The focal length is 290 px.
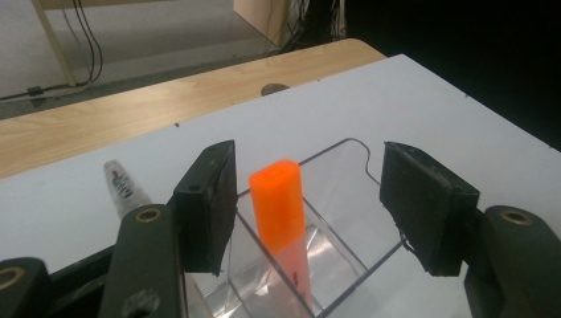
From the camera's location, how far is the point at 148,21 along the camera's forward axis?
1.85 m

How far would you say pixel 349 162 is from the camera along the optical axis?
177 mm

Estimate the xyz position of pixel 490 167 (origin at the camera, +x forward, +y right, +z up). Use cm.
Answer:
(33.1, 24.4, -1.0)

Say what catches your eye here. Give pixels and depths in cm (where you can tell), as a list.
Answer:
- organizer (344, 219)
- orange highlighter (281, 212): 13.1 cm

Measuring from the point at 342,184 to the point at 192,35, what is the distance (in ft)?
6.26

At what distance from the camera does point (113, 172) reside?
0.264 ft

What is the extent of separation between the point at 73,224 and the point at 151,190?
0.06 m

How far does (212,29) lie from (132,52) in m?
0.56

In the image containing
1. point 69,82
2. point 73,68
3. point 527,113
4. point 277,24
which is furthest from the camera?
point 277,24

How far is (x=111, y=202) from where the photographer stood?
0.753 ft

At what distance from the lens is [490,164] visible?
1.099 feet

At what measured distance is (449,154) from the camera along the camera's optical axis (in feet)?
1.10

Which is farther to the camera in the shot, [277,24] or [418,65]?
[277,24]

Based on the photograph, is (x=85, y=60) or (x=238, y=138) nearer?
(x=238, y=138)

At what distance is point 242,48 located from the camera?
5.911 ft

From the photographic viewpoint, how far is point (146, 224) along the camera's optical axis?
0.210ft

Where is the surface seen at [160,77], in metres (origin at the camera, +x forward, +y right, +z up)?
(1.463, -0.612, 0.417)

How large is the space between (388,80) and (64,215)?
1.376 ft
